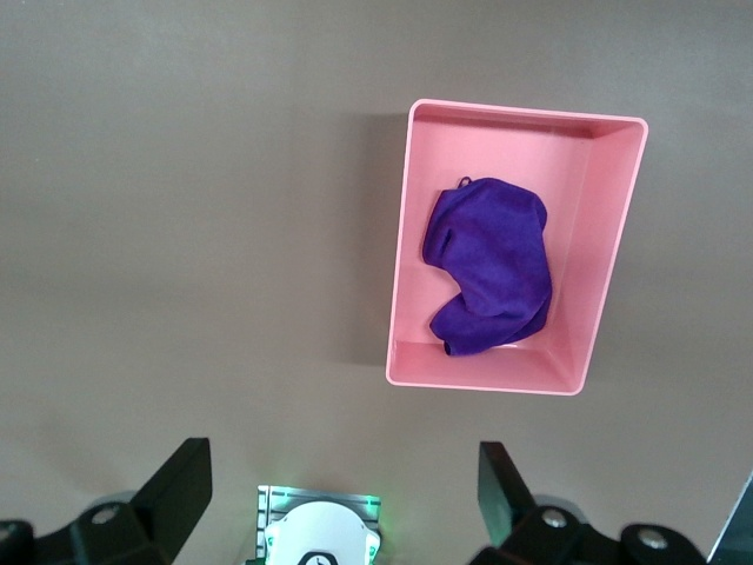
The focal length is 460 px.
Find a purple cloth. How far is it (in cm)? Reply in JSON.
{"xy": [487, 223], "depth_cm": 56.8}
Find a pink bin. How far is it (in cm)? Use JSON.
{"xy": [579, 159], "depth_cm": 56.3}
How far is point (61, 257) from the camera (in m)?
0.601
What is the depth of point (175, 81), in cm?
53.1
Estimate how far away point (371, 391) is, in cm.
67.3
